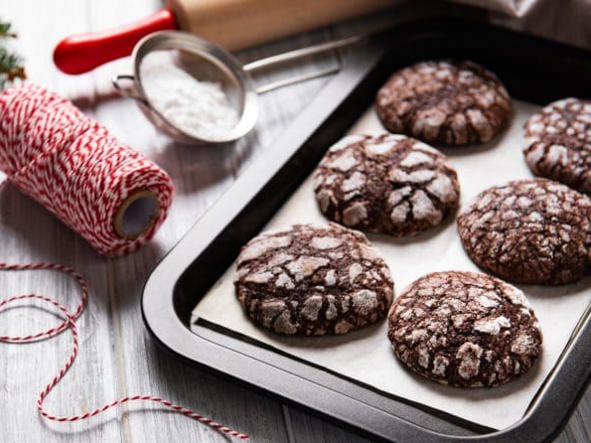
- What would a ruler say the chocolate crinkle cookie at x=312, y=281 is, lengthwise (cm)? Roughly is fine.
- That's around 7 cm.
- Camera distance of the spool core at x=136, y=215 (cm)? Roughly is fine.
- Close to 59 cm.
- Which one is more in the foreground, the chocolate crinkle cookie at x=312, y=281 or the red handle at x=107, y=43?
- It's the chocolate crinkle cookie.
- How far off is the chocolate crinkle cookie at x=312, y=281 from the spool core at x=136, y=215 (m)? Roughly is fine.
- Around 0.10 m.
